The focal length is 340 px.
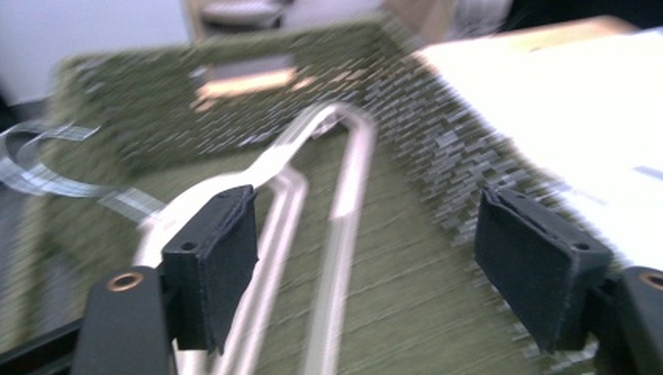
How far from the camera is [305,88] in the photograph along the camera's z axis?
0.326 metres

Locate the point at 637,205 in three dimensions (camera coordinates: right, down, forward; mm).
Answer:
(303, 18, 333)

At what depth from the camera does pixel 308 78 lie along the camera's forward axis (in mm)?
321

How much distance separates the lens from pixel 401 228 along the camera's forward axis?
0.296 meters

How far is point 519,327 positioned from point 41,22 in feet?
4.672

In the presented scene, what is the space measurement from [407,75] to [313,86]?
0.304ft

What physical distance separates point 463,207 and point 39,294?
0.257 meters

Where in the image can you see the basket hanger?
(352, 178)

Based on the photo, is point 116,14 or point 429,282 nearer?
point 429,282

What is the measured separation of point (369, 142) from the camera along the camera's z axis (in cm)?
35.7

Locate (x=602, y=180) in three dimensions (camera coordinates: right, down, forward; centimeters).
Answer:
(28.6, -0.7, 35.5)

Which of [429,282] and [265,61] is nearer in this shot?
[429,282]

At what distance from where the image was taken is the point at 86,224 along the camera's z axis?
0.206 m

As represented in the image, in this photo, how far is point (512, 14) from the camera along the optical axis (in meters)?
1.436

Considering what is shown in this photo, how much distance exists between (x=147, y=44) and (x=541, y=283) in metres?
1.445

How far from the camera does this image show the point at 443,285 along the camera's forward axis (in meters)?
0.264

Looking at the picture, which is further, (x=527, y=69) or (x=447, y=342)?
(x=527, y=69)

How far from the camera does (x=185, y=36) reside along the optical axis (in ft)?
4.130
